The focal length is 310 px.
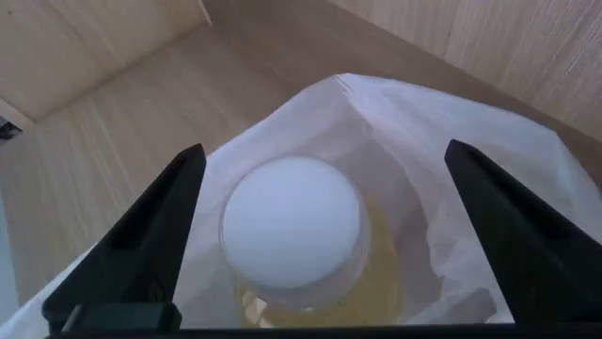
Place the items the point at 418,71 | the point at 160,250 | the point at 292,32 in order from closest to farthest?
1. the point at 160,250
2. the point at 418,71
3. the point at 292,32

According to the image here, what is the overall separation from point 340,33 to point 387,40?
7.1 cm

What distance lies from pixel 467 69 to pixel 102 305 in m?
0.350

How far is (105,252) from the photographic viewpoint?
2.87 inches

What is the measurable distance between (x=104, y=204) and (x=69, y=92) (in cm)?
20.8

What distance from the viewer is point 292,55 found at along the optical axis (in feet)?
1.343

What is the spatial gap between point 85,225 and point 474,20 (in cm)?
41.3

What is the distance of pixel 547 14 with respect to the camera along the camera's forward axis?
232 mm

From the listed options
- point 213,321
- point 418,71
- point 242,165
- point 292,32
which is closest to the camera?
point 242,165

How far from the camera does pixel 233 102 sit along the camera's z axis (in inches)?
14.57

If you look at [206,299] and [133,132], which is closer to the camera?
[206,299]

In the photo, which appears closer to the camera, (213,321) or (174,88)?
(213,321)

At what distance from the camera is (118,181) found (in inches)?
12.74

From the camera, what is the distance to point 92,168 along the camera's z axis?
1.113 feet

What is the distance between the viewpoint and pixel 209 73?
1.340 feet

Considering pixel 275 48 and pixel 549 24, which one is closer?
pixel 549 24

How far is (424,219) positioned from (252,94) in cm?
24.5

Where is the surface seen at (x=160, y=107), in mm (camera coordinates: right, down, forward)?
(-175, -74, 382)

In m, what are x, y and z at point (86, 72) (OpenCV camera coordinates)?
(-0.286, -0.127, 0.407)

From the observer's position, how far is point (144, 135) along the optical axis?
0.358m

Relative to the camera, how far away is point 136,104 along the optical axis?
39.1 cm

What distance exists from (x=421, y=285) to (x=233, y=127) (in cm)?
24.3

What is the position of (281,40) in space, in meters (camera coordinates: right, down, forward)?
(-0.027, -0.177, 0.431)
